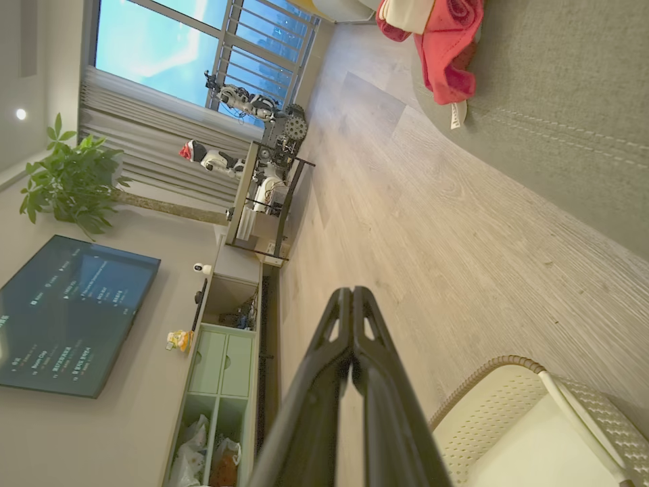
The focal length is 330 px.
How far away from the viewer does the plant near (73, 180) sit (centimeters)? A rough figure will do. Roughly 321 centimeters.
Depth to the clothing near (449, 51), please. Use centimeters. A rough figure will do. The camera is 27 centimeters from the clothing near (449, 51).
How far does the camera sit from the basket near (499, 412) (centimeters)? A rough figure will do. 47 centimeters, roughly.
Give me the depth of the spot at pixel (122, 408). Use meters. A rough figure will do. That's 1.91 meters.
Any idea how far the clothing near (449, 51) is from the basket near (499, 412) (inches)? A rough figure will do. 19 inches or so.
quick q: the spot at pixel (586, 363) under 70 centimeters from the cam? yes
